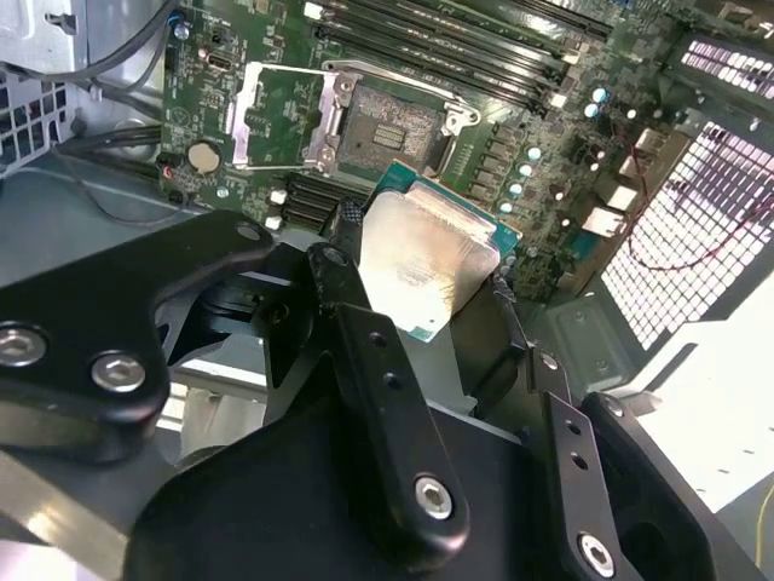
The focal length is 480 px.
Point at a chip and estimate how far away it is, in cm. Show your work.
Location: (423, 259)
Opposite edges: (362, 219), (475, 291)
Span in pixels = sqrt((475 - 362)^2 + (291 - 219)^2) = 134 px
Physical span ≈ 4.1 cm
Distance = focal length * physical span / span in pixels = 480 * 4.1 / 134 = 14.7 cm
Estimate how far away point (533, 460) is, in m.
0.084
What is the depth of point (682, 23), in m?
0.266
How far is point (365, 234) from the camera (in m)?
0.138
